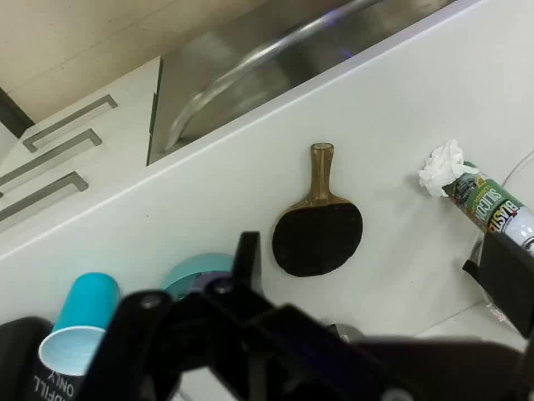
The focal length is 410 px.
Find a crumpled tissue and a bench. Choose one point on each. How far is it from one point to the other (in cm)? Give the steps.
Crumpled tissue: at (442, 167), depth ≈ 57.6 cm
Bench: at (212, 189), depth ≈ 53.9 cm
Gap across the image ≈ 32.0 cm
Depth gap = 57.6 - 53.9 = 3.7 cm
Distance = sqrt(gap across the image^2 + depth gap^2) = sqrt(32.0^2 + 3.7^2) = 32.2 cm
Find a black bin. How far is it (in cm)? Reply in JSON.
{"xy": [6, 357], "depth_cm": 51.8}
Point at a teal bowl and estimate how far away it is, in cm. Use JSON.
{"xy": [197, 262], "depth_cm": 57.6}
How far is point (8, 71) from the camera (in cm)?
114.7
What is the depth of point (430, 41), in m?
0.490
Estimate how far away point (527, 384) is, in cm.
7.2
